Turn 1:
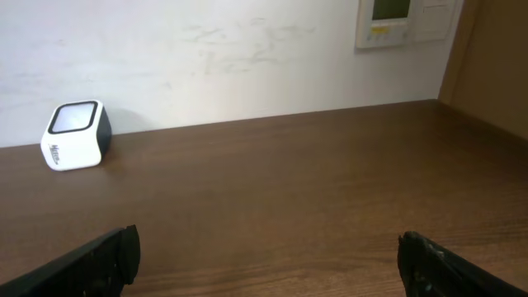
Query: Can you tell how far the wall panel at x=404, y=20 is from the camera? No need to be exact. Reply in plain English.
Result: 0.58 m or so.
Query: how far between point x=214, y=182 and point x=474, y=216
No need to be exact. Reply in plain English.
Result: I'd say 0.35 m.
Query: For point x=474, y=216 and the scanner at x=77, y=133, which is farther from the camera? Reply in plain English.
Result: the scanner at x=77, y=133
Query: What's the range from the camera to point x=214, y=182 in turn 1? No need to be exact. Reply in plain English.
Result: 0.42 m.
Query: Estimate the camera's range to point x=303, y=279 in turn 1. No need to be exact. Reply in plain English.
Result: I'd estimate 0.27 m.
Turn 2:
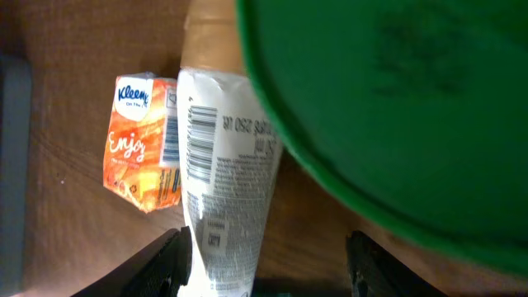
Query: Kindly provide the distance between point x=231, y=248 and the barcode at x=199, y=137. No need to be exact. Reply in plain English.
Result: I get 0.04 m.
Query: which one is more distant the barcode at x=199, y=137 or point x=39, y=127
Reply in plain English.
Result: Point x=39, y=127 is more distant.
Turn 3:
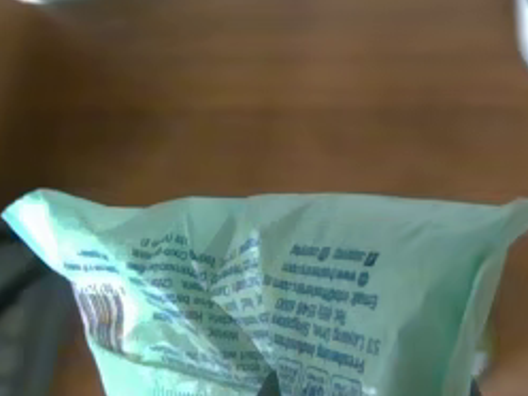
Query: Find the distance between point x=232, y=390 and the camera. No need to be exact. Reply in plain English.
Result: Maybe 0.11 m.
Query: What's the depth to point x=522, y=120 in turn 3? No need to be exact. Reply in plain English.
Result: 0.43 m or so.
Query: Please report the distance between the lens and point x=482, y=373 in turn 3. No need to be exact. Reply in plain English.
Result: I'd say 0.41 m.
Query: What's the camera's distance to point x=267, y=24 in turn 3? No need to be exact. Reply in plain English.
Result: Point x=267, y=24 in turn 3 sits about 0.64 m away.
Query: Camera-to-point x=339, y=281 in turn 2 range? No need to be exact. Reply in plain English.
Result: 0.11 m.
